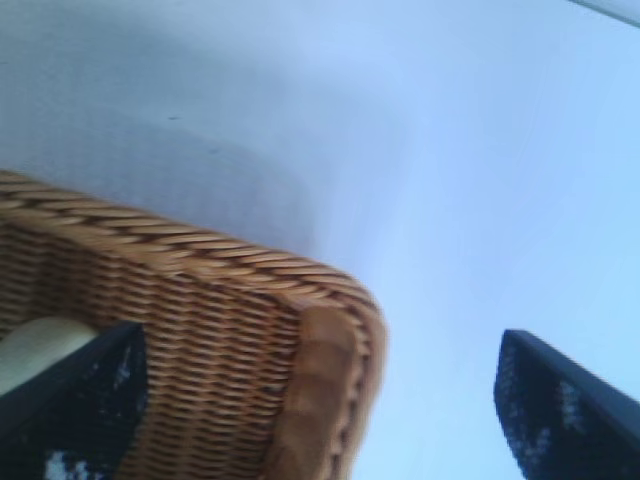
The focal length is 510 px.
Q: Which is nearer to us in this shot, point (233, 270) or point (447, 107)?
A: Point (233, 270)
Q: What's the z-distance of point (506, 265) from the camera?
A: Approx. 30.8 cm
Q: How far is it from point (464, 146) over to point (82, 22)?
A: Approx. 23.0 cm
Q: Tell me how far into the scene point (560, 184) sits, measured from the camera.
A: Approx. 30.8 cm
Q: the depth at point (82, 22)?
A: Approx. 29.2 cm
